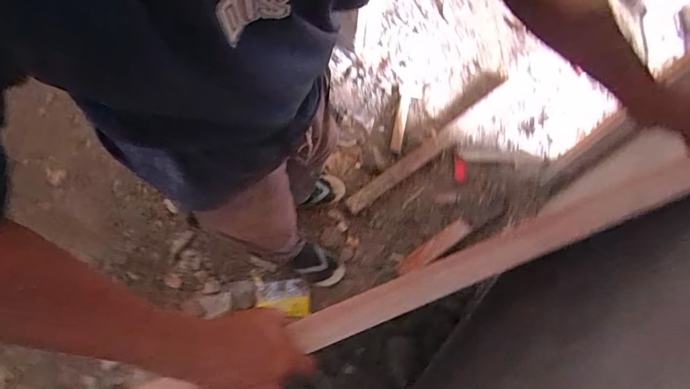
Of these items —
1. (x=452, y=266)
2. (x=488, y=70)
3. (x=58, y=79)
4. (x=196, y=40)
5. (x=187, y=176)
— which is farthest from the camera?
(x=488, y=70)

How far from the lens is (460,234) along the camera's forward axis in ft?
4.222

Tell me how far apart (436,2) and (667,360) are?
1.337 metres

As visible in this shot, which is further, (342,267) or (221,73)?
(342,267)

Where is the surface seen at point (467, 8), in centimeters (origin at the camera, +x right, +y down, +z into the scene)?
(43.9, -67.0, 146.9)

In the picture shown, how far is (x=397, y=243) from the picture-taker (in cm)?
129.8

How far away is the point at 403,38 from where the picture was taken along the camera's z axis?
1.438 meters

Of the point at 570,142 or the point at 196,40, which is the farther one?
the point at 570,142

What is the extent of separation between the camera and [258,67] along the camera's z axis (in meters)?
0.436

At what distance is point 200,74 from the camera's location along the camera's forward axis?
1.364 ft

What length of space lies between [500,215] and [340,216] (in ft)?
1.657

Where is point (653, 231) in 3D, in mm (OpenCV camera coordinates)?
(461, 55, 611)

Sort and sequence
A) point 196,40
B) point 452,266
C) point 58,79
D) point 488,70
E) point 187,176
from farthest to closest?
point 488,70, point 452,266, point 187,176, point 196,40, point 58,79

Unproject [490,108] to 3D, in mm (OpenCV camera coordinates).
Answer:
(486, -289, 1367)

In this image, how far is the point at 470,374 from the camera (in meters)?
1.057

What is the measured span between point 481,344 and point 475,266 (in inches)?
9.51

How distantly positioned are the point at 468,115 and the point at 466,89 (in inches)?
4.20

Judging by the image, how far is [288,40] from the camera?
425mm

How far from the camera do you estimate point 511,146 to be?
1.340 metres

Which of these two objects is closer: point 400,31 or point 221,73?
point 221,73

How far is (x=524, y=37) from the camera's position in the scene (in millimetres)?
1418

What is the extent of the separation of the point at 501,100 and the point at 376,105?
418mm

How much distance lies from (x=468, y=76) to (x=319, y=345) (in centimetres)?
123.1
